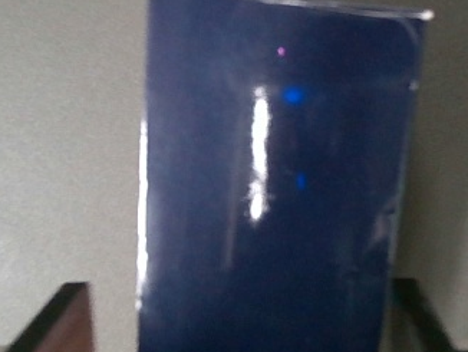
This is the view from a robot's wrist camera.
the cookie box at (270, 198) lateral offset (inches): 0.4 to the right
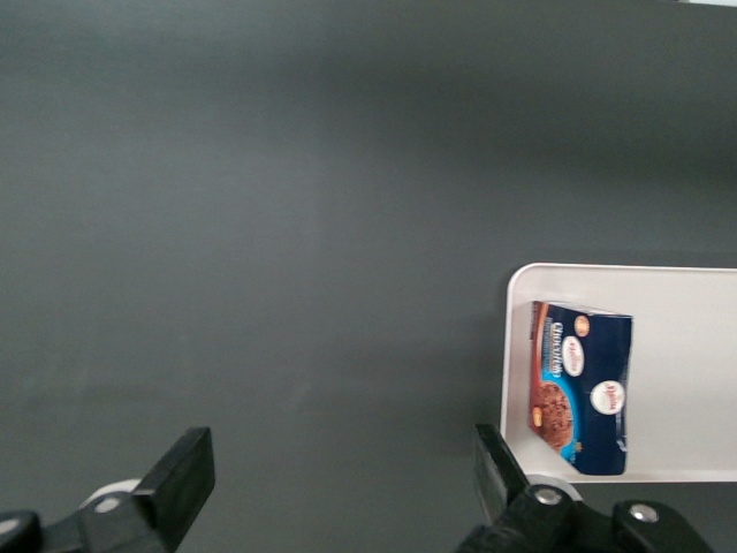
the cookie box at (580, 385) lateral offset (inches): 8.4 to the right
